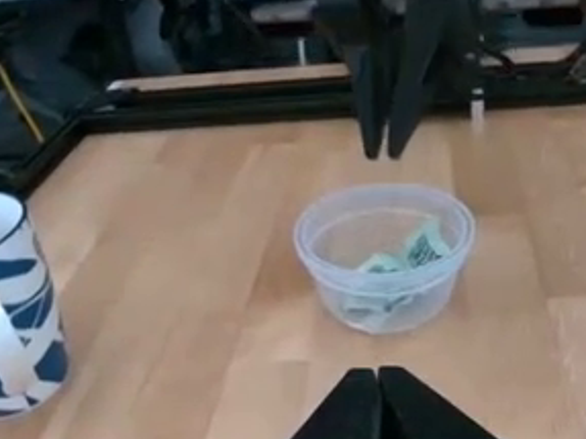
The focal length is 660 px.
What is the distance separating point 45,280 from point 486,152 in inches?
15.36

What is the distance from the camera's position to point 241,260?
1.582 feet

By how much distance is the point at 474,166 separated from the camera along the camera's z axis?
565 millimetres

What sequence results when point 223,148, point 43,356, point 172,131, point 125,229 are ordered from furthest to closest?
point 172,131
point 223,148
point 125,229
point 43,356

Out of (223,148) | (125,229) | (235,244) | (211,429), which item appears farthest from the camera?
(223,148)

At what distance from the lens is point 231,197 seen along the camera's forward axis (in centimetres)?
57.0

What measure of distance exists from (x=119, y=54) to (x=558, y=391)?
2.17 metres

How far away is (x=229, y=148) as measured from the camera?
66.4 cm

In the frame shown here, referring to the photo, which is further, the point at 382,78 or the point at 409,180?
the point at 409,180

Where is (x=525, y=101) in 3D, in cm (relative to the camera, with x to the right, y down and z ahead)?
(22.8, -11.5, 65.9)

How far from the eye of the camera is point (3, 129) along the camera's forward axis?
3.17 m

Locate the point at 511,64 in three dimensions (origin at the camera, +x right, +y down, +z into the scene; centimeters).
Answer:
(22.4, -15.8, 69.5)

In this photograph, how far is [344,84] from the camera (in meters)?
0.73

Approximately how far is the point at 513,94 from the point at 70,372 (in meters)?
0.49

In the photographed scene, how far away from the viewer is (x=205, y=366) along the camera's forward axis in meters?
0.39

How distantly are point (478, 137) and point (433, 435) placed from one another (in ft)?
1.86

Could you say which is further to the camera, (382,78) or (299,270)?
(299,270)

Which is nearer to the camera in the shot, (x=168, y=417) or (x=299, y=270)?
(x=168, y=417)

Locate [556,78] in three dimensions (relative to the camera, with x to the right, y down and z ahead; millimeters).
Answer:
(257, -136, 659)

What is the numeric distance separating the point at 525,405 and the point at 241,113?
1.530 feet

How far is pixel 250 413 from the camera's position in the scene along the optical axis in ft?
1.14

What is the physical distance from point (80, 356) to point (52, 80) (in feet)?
8.96

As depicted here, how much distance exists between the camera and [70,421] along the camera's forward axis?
35.8 centimetres
